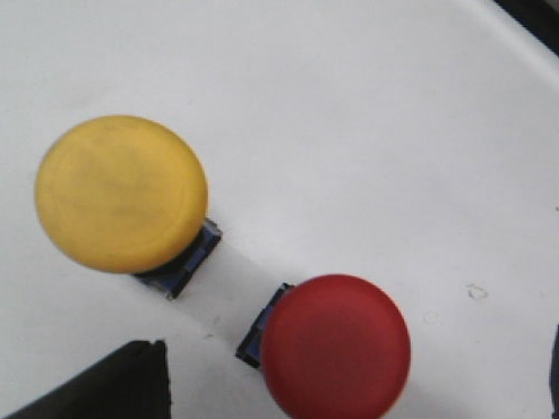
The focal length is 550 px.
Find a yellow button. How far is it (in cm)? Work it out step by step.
Location: (121, 191)
Endpoints: (121, 116), (121, 273)
Size in pixels = 273 - 116 = 157 px
Physical size: about 3.8 cm
Depth = focal length * physical size / size in pixels = 550 * 3.8 / 157 = 13.3 cm
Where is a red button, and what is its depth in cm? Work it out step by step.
Location: (336, 351)
Endpoints: (267, 387), (403, 317)
Size in pixels = sqrt((403 - 267)^2 + (387 - 317)^2) = 153 px
Physical size: about 3.8 cm
Depth = focal length * physical size / size in pixels = 550 * 3.8 / 153 = 13.7 cm
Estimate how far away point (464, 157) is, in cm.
24.1
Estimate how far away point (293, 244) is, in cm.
21.5
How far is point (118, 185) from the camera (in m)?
0.131
